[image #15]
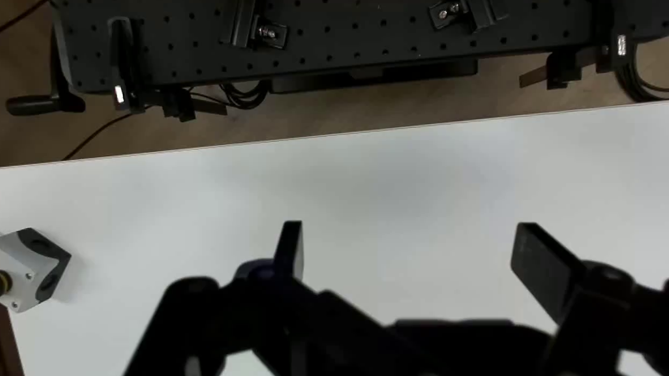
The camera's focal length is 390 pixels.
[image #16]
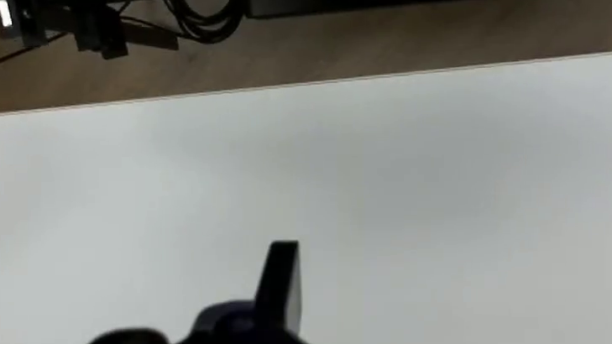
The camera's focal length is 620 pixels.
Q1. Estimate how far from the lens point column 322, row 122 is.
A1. The distance between the camera and point column 322, row 122 comes out to 48.3 cm.

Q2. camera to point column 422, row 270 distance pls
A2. The distance between the camera and point column 422, row 270 comes out to 49.0 cm.

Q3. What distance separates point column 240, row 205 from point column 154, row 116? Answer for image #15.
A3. The straight-line distance between point column 240, row 205 and point column 154, row 116 is 101.4 cm.

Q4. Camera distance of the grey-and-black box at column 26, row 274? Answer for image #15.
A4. As far as I can tell, the grey-and-black box at column 26, row 274 is 50.4 cm from the camera.

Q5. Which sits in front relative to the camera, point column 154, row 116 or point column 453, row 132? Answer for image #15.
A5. Point column 154, row 116 and point column 453, row 132 differ in depth, and the closer of them is point column 453, row 132.

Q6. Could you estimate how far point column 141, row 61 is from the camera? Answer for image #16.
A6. Point column 141, row 61 sits 135.2 cm from the camera.

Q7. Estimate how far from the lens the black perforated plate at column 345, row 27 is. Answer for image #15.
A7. Looking through the camera, the black perforated plate at column 345, row 27 is about 45.3 cm away.

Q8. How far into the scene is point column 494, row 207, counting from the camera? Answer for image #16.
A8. The z-distance from the camera to point column 494, row 207 is 47.0 cm.

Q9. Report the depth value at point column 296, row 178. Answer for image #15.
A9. Point column 296, row 178 is at a depth of 49.6 cm.

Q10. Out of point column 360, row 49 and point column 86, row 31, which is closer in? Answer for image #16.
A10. From the camera's viewpoint, the closer of point column 360, row 49 and point column 86, row 31 is point column 86, row 31.

